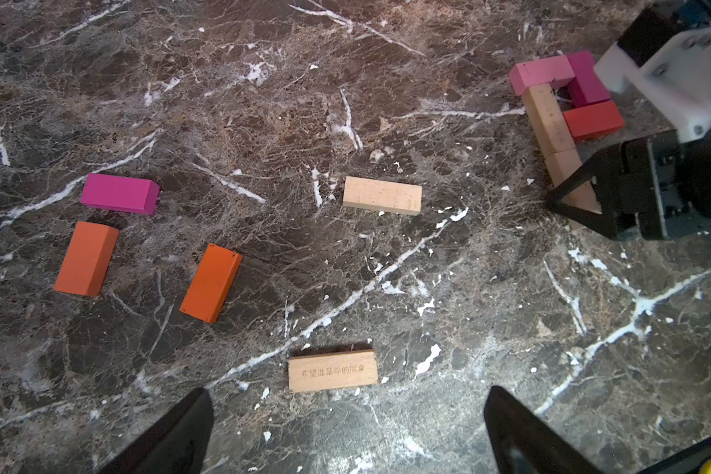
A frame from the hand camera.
Prompt: How long is the printed tan block at (332, 371) from one end to the other?
1. 163 mm
2. 783 mm
3. 74 mm
4. 357 mm
Response: 3.

Prompt: Does the magenta block at (119, 193) measure less than 66 mm from side to side?
1. Yes
2. No
Response: 1.

Prompt: Seen from the camera, which is farther off, the pink block at (541, 74) or the magenta block at (119, 193)?
1. the pink block
2. the magenta block
Response: 1.

